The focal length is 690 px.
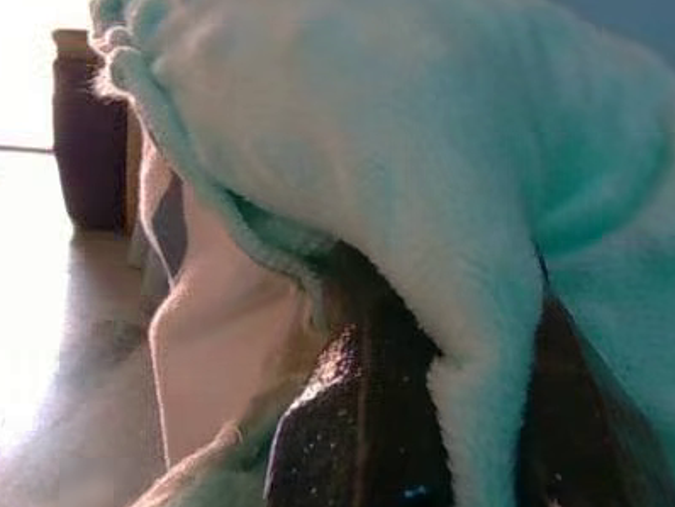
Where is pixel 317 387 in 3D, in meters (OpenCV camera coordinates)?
(-0.002, 0.013, 0.066)

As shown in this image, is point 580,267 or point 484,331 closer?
point 484,331

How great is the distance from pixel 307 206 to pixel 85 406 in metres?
0.96

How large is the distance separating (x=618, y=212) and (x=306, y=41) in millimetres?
54

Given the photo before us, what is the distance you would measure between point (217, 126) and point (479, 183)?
0.04 meters

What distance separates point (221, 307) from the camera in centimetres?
12.6

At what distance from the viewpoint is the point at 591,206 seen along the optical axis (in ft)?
0.33

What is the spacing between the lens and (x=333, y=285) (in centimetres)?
8.5

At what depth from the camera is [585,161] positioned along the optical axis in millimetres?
103

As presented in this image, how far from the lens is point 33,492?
779 mm

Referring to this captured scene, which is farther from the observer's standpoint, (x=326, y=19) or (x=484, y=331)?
(x=326, y=19)

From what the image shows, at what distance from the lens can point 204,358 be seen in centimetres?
13.4

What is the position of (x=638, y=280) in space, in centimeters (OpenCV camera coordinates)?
(4.5, 0.4, 9.9)

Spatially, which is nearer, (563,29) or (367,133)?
(367,133)

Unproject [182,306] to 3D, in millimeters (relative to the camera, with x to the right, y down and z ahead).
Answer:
(-30, 10, 138)

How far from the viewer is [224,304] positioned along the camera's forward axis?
125 mm

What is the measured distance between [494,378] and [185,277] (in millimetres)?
81

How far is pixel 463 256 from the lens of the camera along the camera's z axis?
6.4cm

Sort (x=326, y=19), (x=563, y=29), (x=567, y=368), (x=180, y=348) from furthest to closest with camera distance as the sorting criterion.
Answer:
(x=180, y=348), (x=563, y=29), (x=326, y=19), (x=567, y=368)

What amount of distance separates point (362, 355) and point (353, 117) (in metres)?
0.03

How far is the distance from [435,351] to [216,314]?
0.07 meters

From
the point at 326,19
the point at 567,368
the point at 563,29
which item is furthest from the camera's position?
the point at 563,29

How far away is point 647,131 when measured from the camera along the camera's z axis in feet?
0.37
